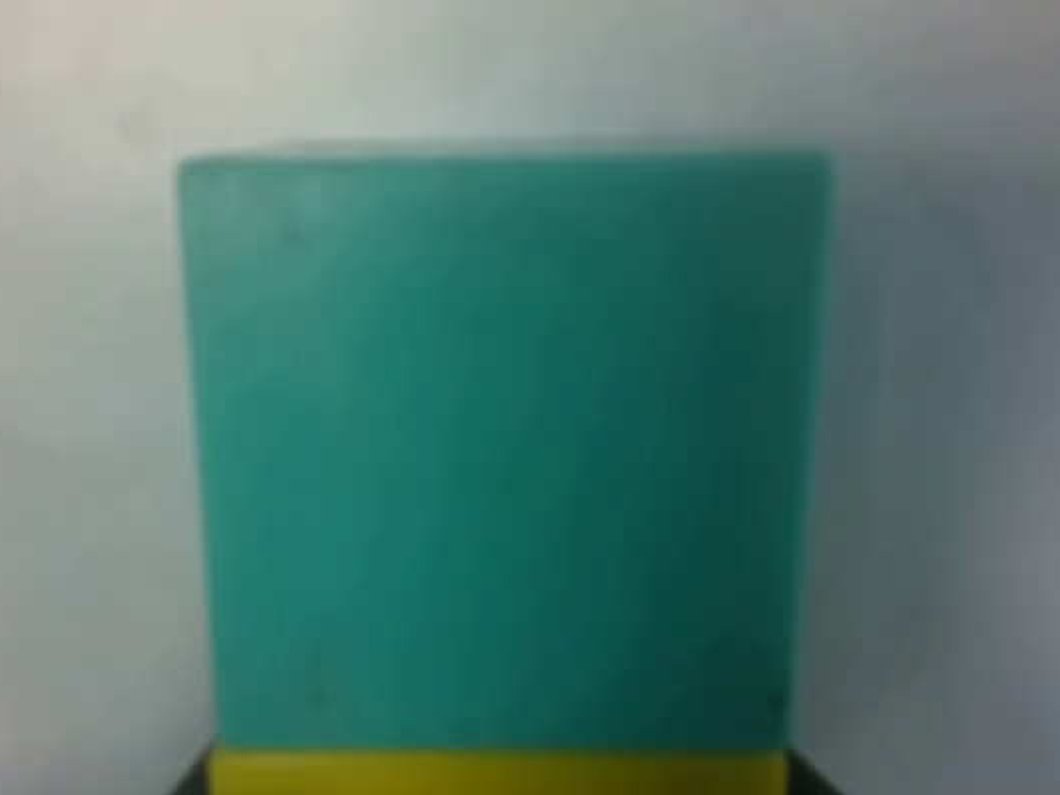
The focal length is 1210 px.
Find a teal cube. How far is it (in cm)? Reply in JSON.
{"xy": [505, 387], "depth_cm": 8.8}
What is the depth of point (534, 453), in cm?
8.9
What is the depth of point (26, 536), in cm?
12.5
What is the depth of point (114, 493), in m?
0.12
